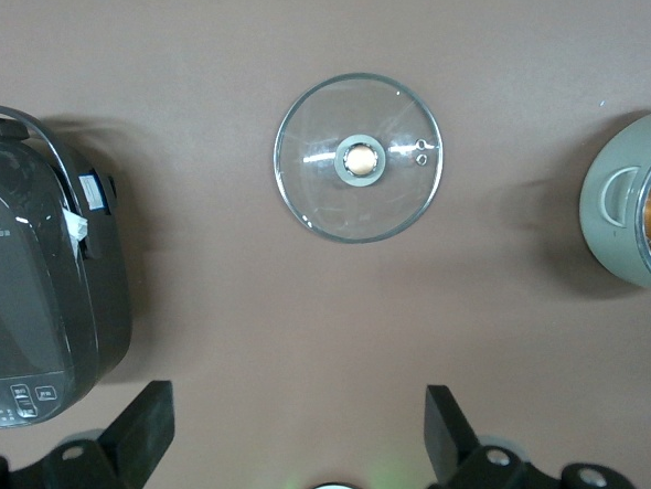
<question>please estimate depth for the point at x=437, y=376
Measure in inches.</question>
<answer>~26.8 inches</answer>
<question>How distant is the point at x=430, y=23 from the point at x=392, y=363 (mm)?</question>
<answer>~503 millimetres</answer>
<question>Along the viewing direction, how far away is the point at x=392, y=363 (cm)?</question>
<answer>~67.9 centimetres</answer>
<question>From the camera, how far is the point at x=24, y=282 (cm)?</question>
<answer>~46.3 centimetres</answer>
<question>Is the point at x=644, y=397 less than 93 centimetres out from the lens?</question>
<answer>yes</answer>
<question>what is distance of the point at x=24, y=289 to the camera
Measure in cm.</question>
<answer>~46.5 centimetres</answer>
